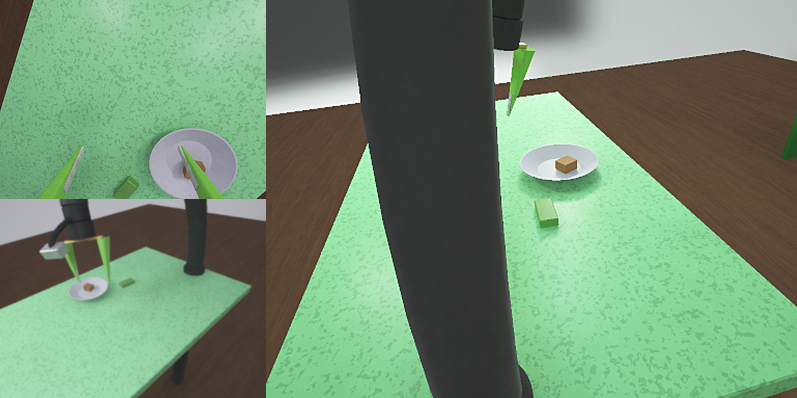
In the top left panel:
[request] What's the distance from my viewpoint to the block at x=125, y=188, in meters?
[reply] 0.273 meters.
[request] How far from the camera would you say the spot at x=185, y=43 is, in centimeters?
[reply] 21.3 centimeters.
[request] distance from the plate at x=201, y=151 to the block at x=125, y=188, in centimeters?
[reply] 17.5 centimeters.
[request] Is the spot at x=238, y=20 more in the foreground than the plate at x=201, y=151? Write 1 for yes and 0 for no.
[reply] 1
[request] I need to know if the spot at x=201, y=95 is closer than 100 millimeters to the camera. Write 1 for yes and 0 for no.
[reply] 0
